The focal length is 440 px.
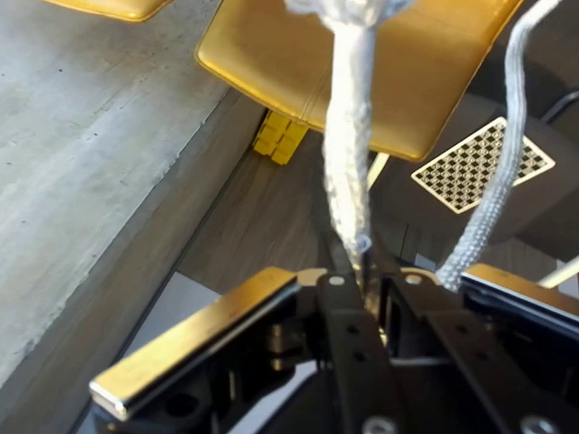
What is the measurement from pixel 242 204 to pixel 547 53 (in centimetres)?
106.9

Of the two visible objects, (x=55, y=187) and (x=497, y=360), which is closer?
(x=497, y=360)

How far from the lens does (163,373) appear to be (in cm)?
8.8

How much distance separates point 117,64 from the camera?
0.807 m

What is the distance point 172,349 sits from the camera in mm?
96

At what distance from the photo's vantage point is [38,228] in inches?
23.50

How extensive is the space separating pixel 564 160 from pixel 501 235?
30.0 centimetres

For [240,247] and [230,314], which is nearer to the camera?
[230,314]

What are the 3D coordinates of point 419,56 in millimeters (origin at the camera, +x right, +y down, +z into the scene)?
(192, -238, 660)

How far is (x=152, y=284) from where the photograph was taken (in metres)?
1.104

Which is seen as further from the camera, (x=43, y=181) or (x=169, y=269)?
(x=169, y=269)

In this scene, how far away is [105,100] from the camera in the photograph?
75.4 cm

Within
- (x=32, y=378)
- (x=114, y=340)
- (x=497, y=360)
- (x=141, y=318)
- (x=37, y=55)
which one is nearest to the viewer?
(x=497, y=360)

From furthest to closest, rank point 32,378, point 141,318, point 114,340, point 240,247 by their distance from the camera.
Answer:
point 240,247
point 141,318
point 114,340
point 32,378

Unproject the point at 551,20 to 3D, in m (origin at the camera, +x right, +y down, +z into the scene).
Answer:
(0.757, -0.570, 1.304)

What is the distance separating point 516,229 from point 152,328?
41.93 inches

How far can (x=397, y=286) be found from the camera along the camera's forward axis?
0.418ft

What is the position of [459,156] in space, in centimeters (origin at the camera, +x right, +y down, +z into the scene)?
(44.8, -16.0, 118.0)

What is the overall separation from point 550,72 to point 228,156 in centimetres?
105.2

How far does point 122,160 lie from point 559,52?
4.381 ft

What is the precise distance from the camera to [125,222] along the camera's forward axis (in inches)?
25.53

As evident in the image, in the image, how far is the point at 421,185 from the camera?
1304 millimetres

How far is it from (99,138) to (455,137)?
2.832 ft
